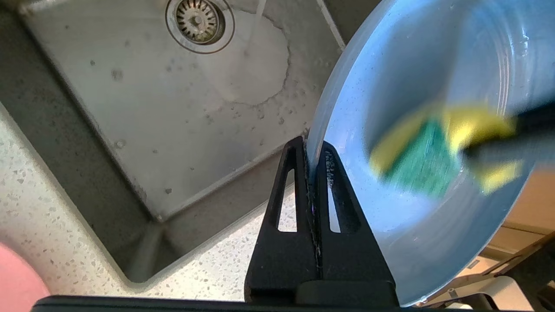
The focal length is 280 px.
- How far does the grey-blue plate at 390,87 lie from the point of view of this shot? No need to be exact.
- It's roughly 6in from the lens.
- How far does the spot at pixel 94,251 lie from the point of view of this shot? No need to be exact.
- It's roughly 10in from the lens.
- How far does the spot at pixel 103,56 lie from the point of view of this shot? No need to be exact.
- It's roughly 18in from the lens.
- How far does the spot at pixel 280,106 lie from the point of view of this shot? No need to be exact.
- It's roughly 21in from the lens.
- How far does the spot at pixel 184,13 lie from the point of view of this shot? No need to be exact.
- It's roughly 19in from the lens.
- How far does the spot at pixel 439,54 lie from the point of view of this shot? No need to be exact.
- It's roughly 7in from the lens.
